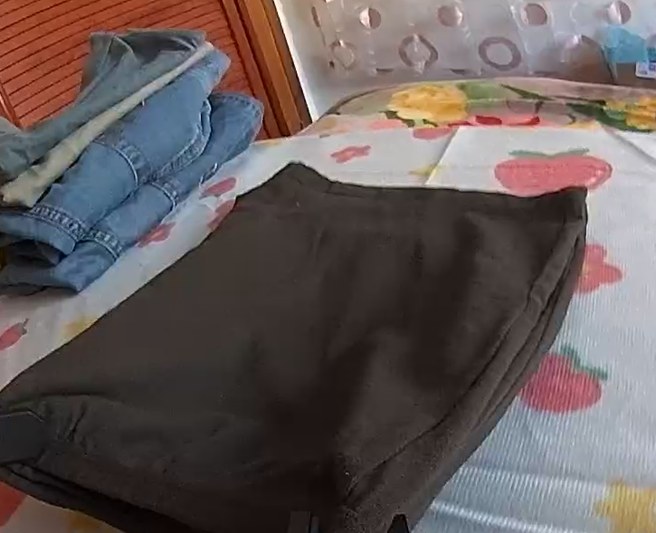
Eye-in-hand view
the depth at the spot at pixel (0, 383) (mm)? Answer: 330 millimeters
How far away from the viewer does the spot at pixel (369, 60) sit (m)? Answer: 2.250 meters
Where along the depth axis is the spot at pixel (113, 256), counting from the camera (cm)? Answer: 41.9 centimeters
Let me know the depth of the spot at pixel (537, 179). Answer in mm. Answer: 354 millimeters
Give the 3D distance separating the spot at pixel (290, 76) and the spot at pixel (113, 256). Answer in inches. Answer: 84.1 inches
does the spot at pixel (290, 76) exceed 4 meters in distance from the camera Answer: nope
